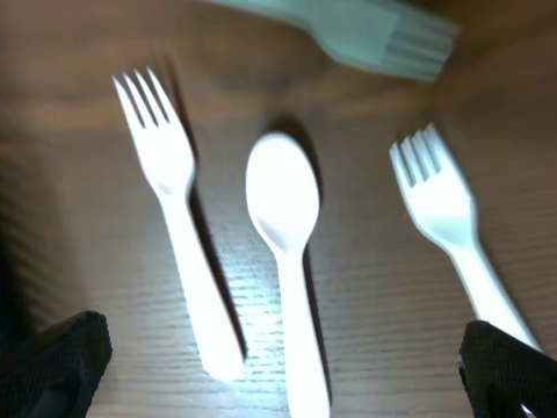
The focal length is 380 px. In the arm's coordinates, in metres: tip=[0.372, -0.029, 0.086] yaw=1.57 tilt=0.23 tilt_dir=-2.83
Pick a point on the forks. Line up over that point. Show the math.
Forks: at (181, 237)
Going straight down, the gripper lands at: (296, 238)
Error right in the picture ≈ -0.059 m
Error up in the picture ≈ -0.001 m
Picture right, in the arm's axes = (cos(yaw), sin(yaw)) = (cos(1.57), sin(1.57)) = (0.001, 1.000)
Picture up, in the arm's axes = (-sin(yaw), cos(yaw)) = (-1.000, 0.001)
Move = error right × picture right + error up × picture up = -0.059 × (0.001, 1.000) + (-0.001) × (-1.000, 0.001) = (0.001, -0.059) m
New position = tip + move = (0.372, -0.029) + (0.001, -0.059) = (0.373, -0.088) m
Length of the move = √(0.001² + (-0.059)²) = 0.059 m
Lined up before the move (within 0.02 m)? 0.059 ≥ 0.02, so no
